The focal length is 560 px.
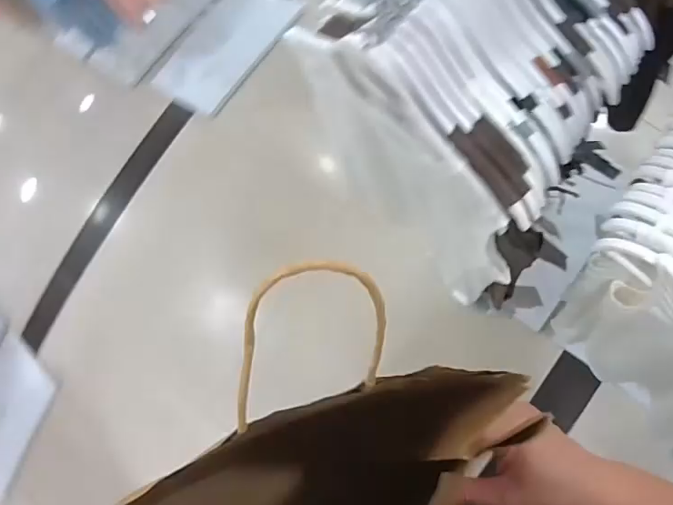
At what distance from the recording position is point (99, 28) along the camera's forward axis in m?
1.641

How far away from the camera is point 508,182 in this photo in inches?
21.61

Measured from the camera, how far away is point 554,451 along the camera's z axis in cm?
34.5

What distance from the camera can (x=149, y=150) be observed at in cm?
223.3
